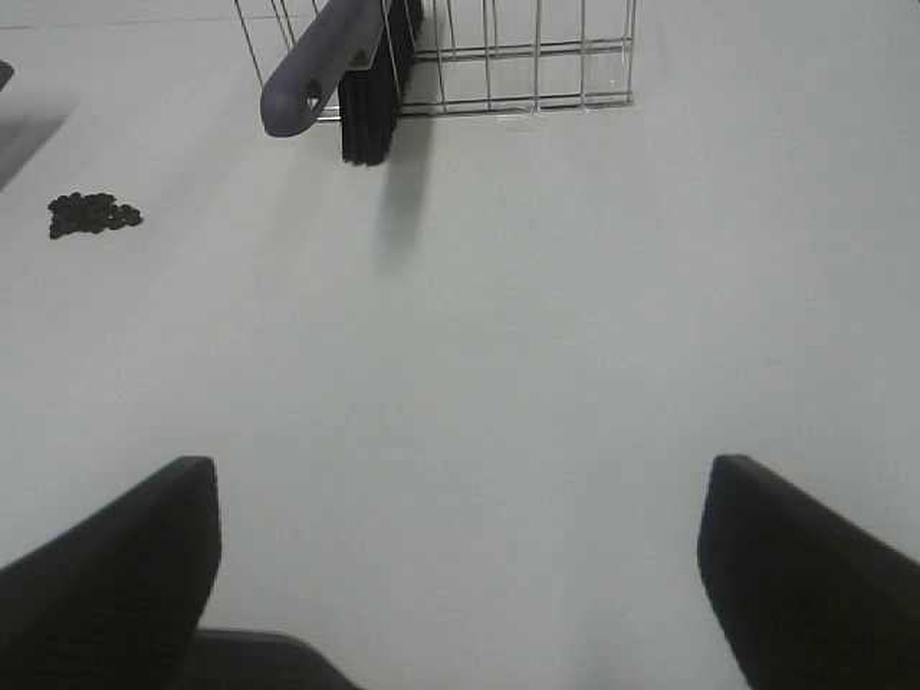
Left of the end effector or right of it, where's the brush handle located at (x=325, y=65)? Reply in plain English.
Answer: My answer: left.
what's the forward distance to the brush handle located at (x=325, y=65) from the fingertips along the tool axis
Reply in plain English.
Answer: Estimated 342 millimeters.
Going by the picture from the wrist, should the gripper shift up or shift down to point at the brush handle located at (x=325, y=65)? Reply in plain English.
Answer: That's a move up.
